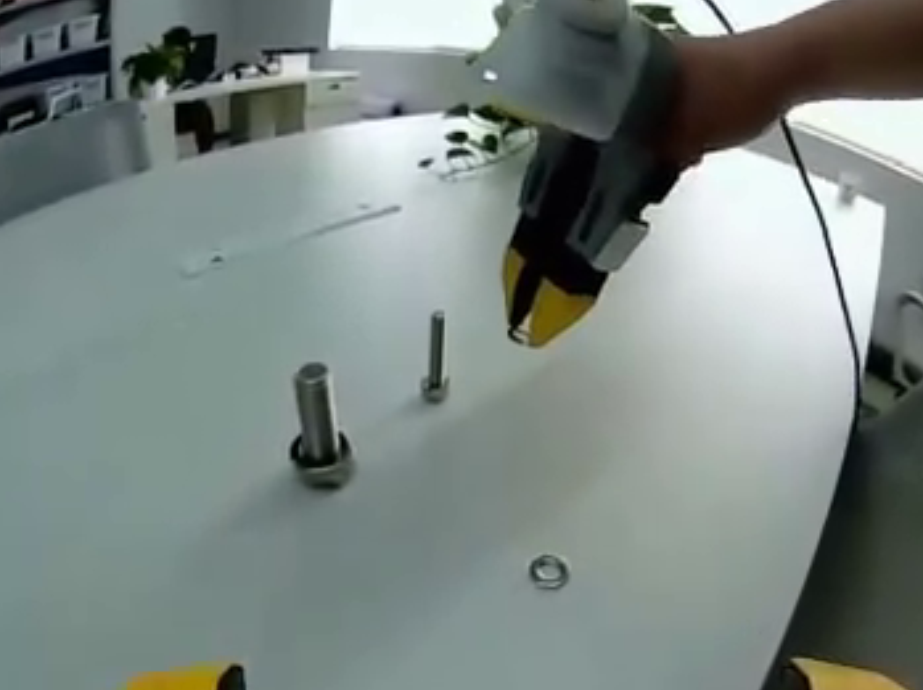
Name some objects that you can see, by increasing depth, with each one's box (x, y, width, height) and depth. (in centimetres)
metal bolt: [421, 309, 29, 95]; 35.8 cm
black computer monitor: [182, 34, 35, 51]; 271.4 cm
white desk: [143, 71, 217, 96]; 279.2 cm

